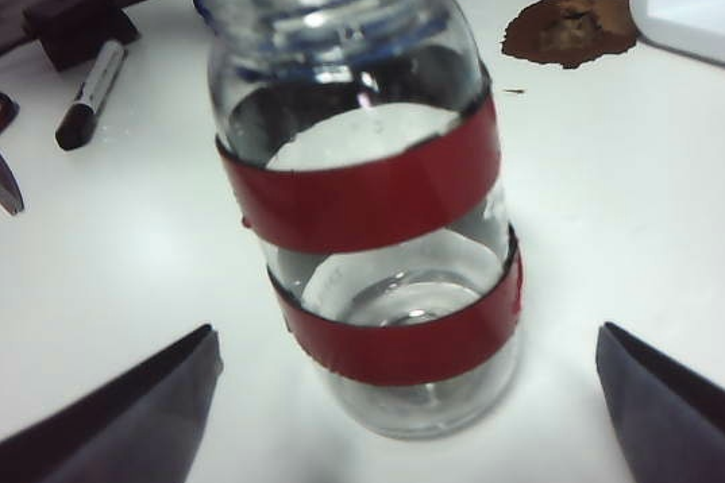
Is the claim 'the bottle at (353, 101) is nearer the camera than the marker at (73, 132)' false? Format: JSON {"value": "no"}
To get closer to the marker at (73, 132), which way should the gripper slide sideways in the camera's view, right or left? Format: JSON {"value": "left"}
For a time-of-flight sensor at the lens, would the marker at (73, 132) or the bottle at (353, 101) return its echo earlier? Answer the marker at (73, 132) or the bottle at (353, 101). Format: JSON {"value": "the bottle"}
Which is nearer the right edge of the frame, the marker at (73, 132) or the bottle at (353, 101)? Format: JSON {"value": "the bottle"}
